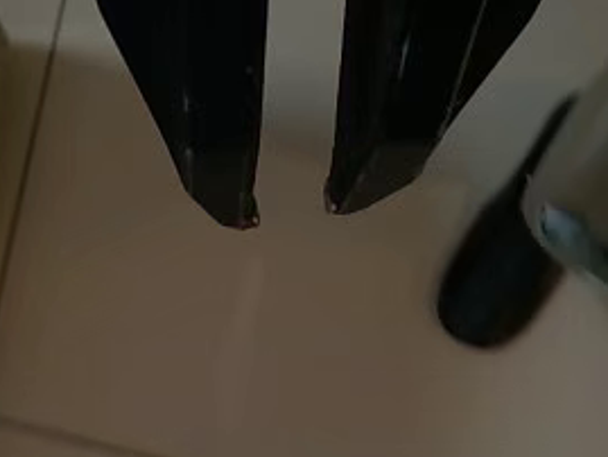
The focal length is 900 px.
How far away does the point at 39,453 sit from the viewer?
0.651 meters

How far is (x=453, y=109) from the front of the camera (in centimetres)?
8.6

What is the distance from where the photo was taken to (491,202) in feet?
2.123

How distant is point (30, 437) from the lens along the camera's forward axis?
2.145 feet

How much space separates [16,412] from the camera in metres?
0.655

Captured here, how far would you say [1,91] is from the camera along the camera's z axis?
26.02 inches

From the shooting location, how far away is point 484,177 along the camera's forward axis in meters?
0.651

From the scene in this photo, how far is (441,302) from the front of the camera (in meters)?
0.640

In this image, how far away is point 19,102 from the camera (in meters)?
0.662
